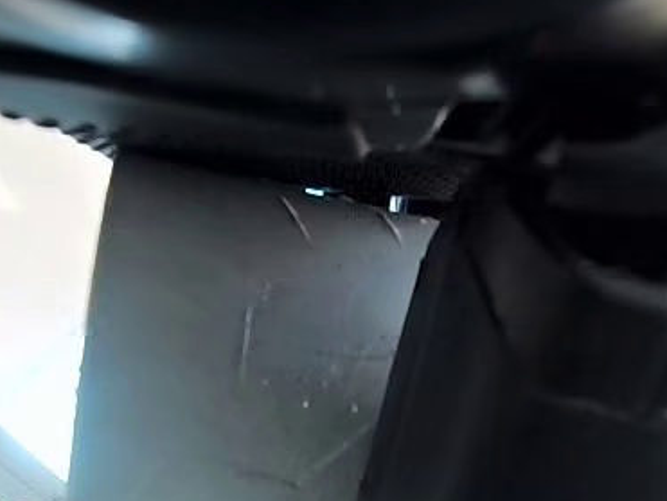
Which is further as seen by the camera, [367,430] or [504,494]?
[367,430]

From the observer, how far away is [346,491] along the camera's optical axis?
0.254ft

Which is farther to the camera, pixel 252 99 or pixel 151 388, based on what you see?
pixel 151 388

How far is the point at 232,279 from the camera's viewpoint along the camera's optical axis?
0.077 m

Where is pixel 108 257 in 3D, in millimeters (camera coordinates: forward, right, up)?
(73, -29, -1)

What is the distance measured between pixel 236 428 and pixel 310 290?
0.075 ft

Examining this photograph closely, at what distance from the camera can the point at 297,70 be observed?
0.049 meters

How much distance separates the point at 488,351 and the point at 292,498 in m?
0.045

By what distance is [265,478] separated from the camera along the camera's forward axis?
0.077 meters

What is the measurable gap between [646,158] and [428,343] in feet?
0.092

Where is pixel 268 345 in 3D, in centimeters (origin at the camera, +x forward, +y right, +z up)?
(7.7, -0.9, -1.4)

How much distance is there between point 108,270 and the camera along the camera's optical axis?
0.073 meters

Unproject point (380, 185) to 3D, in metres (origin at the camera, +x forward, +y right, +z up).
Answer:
(0.076, 0.006, 0.009)

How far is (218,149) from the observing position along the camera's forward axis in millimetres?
69

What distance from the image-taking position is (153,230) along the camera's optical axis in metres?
0.074

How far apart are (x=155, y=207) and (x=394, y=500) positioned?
4.9cm

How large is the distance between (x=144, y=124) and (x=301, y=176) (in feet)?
0.069

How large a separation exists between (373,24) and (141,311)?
0.158ft

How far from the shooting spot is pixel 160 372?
75 millimetres

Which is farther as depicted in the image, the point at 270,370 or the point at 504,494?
the point at 270,370

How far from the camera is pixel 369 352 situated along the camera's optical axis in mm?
79
